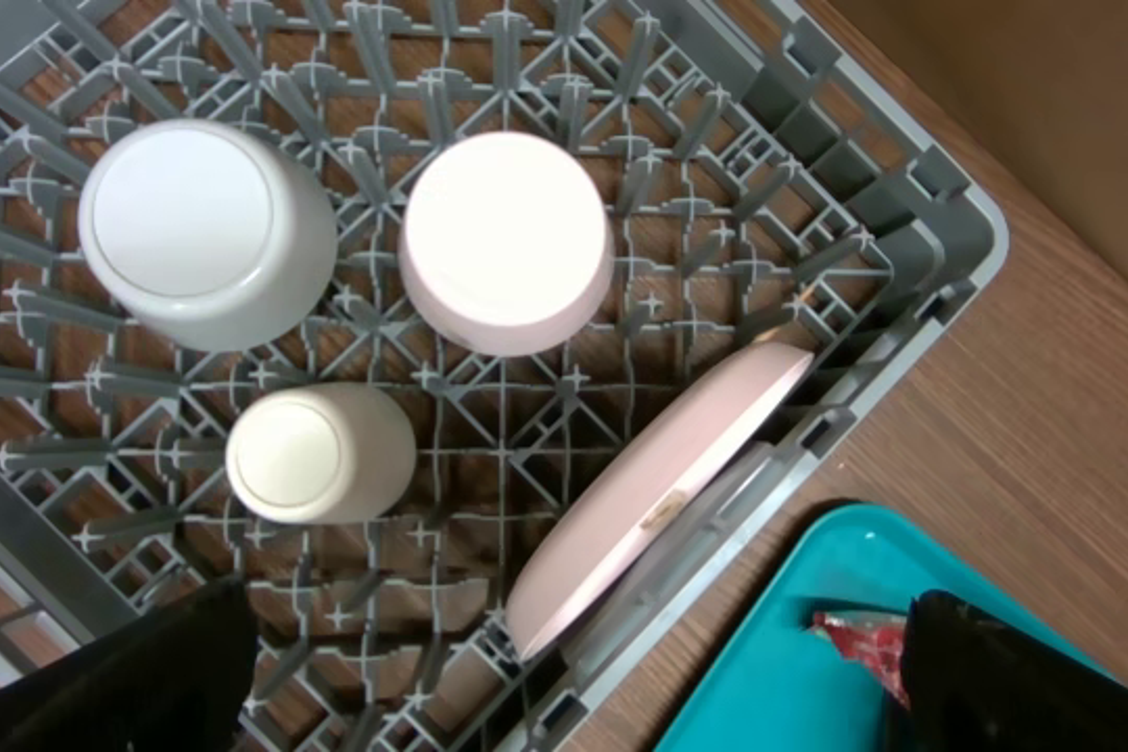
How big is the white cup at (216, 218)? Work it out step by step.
Real span ≈ 10.2 cm
Endpoints: (147, 323), (266, 144)
Apparent span = √((266 - 147)² + (323 - 144)²) = 215 px
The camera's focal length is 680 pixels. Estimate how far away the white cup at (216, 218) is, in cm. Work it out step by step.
Depth = focal length × real span / apparent span = 680 × 10.2 / 215 = 32.3 cm
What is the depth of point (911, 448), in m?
0.45
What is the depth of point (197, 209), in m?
0.31
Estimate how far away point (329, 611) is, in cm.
38.4
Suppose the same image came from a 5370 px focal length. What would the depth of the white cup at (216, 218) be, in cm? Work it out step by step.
Depth = focal length × real span / apparent span = 5370 × 10.2 / 215 = 254.8 cm
